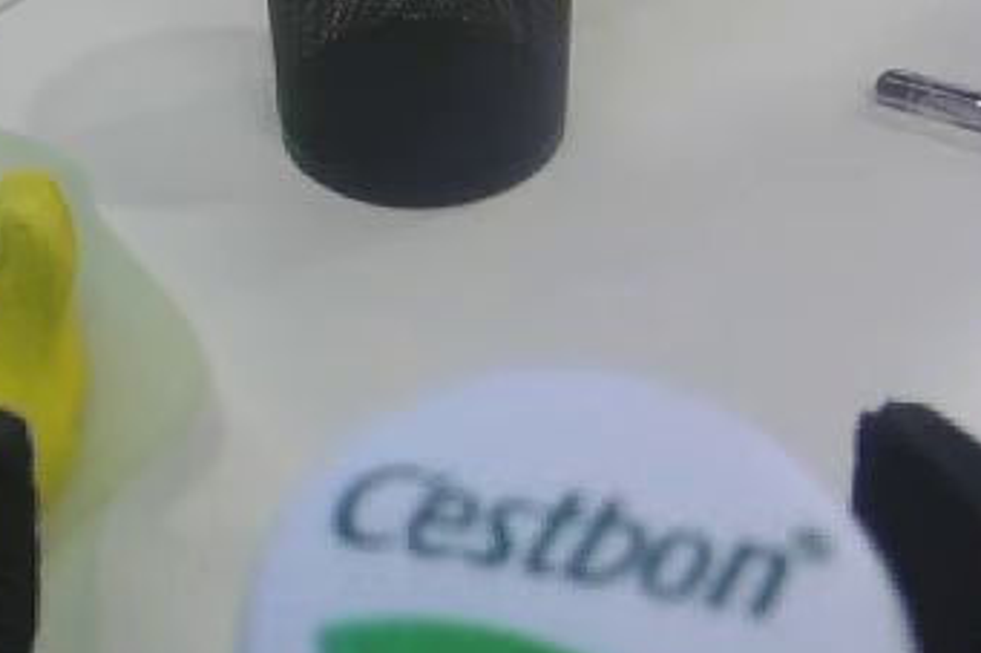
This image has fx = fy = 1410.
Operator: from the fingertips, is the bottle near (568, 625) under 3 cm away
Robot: no
